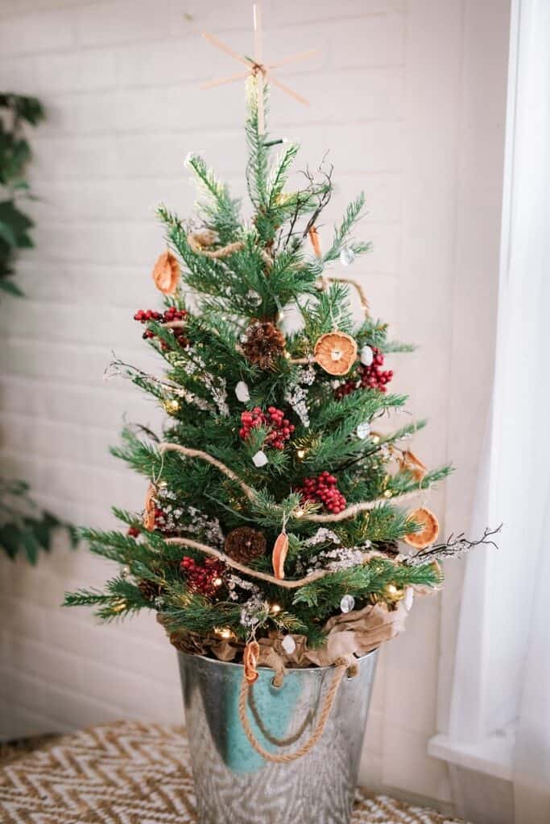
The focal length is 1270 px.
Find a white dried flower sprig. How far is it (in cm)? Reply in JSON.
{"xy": [300, 393], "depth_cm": 149.5}
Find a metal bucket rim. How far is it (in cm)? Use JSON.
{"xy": [268, 668], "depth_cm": 150.3}
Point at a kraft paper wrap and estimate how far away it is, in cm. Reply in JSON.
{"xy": [334, 648], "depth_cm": 150.4}
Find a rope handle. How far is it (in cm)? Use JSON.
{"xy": [317, 729], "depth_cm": 149.4}
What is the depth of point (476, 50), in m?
1.616
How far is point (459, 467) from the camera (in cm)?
170.5
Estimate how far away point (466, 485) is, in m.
1.703
